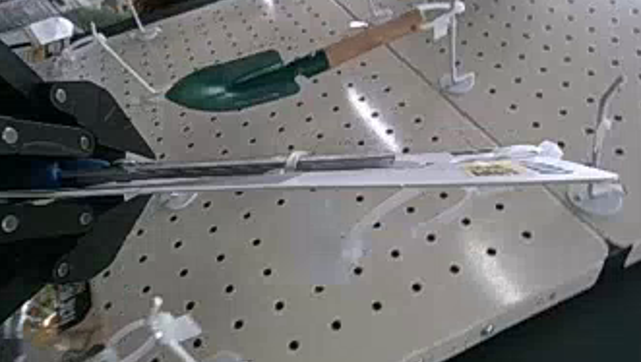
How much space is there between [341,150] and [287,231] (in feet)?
0.312

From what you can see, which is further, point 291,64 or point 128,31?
point 128,31

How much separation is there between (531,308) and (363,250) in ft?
0.374

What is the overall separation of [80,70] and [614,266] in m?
0.631

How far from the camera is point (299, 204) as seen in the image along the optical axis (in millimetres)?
341

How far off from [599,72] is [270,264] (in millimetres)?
347

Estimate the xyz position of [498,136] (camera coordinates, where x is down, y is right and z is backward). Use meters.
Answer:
(-0.038, 0.151, -0.354)

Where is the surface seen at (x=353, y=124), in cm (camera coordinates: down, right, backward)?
(-5.3, 3.1, -39.5)

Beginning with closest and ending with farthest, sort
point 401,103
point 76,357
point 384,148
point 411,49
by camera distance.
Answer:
point 76,357, point 384,148, point 401,103, point 411,49

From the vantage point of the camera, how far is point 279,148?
0.391 m

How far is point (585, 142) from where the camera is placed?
33.3 centimetres

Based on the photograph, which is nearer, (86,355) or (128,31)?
(86,355)

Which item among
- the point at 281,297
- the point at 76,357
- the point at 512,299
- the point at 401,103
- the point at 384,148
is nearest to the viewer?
the point at 76,357

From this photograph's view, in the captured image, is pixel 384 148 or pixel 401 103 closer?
pixel 384 148

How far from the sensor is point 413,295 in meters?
0.272

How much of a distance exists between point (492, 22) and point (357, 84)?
0.183 m

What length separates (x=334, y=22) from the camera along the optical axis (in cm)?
53.9

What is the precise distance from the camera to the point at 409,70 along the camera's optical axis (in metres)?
0.440

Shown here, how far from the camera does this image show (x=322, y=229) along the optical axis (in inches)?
12.62

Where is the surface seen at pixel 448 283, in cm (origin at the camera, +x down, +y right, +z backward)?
(6.7, 8.3, -27.4)

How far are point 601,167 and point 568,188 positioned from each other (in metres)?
0.034

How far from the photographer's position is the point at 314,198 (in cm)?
34.2

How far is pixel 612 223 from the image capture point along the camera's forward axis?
282 millimetres
